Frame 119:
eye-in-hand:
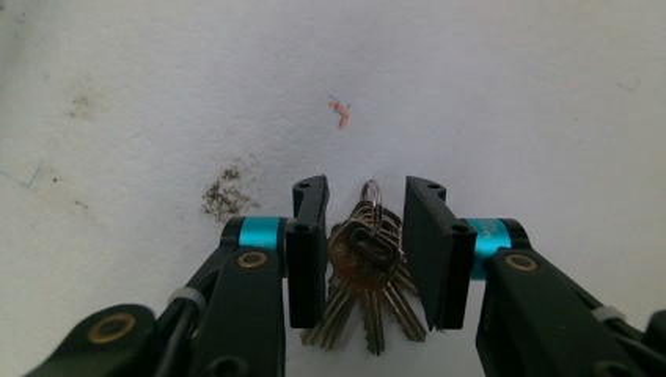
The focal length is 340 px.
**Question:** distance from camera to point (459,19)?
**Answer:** Around 5.0 in

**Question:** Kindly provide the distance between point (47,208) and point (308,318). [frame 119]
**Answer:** Around 5.1 in

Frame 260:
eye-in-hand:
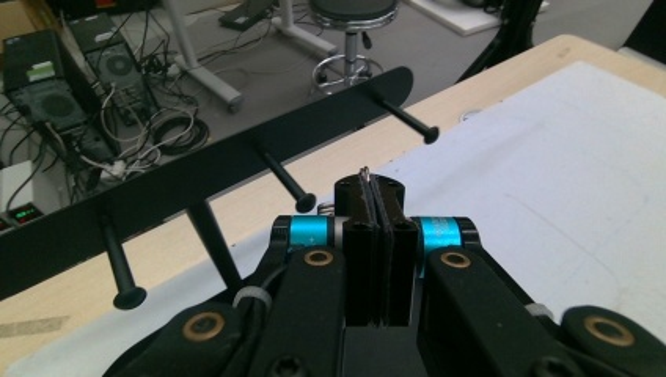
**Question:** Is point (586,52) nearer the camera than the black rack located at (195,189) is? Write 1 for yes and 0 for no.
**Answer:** 0

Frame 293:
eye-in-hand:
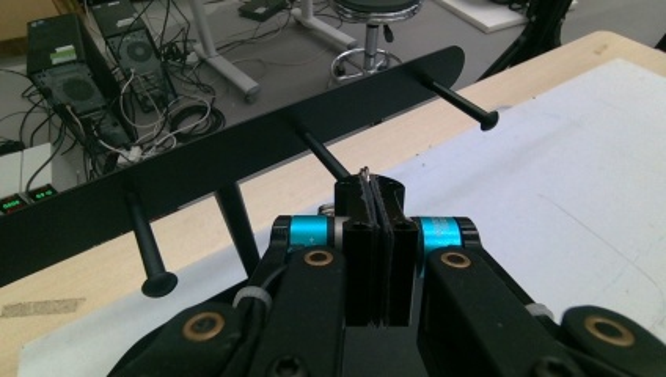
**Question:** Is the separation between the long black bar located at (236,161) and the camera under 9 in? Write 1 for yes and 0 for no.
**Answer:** 1

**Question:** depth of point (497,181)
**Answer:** Around 14.1 in

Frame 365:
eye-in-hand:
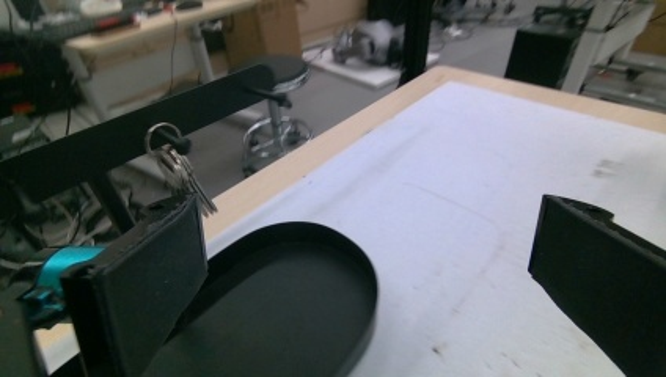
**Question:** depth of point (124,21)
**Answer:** Around 46.6 in

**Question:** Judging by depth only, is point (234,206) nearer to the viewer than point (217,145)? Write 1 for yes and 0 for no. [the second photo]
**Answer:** 0

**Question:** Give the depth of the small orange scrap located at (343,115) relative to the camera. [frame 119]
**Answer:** Around 5.1 in

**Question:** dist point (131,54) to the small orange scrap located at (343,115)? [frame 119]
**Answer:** Around 3.5 in

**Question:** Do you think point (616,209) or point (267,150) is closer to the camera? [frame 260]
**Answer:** Point (267,150)

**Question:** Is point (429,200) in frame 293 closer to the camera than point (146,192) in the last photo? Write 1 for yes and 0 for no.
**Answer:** 1

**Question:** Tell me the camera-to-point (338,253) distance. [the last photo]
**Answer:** Around 13.3 in

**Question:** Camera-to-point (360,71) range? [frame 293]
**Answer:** Around 61.1 in

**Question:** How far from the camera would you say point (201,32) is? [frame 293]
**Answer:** Around 62.9 in

